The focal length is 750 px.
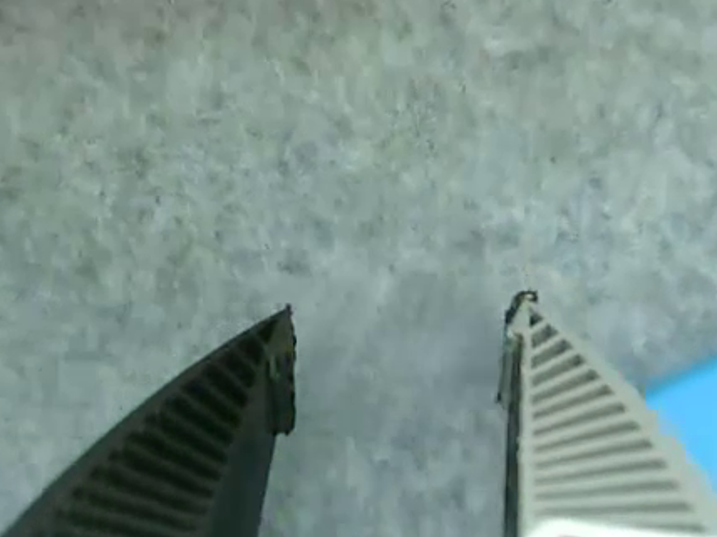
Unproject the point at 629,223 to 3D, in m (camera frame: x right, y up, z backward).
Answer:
(0.047, 0.008, -0.133)

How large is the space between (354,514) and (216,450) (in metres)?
0.039

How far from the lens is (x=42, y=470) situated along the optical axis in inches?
5.15

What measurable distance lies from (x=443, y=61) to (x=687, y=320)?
0.062 m

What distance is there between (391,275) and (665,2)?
72 millimetres

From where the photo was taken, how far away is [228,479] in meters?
0.096

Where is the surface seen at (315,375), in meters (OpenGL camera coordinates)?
(-0.007, -0.018, -0.131)

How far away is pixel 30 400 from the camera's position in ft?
0.434

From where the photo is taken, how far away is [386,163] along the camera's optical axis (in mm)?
136

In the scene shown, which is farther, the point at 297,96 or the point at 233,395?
the point at 297,96

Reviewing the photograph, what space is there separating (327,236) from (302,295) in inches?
0.45

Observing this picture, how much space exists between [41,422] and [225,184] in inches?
2.05

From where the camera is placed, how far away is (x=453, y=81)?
0.138 m

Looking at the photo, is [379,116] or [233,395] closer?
[233,395]

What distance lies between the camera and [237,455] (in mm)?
100

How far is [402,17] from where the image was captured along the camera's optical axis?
0.460ft

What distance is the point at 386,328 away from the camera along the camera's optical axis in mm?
132

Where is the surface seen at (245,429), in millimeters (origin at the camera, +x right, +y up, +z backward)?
(-16, -22, -105)

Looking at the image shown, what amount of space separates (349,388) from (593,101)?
67 millimetres

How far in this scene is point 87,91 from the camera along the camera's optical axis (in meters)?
0.140
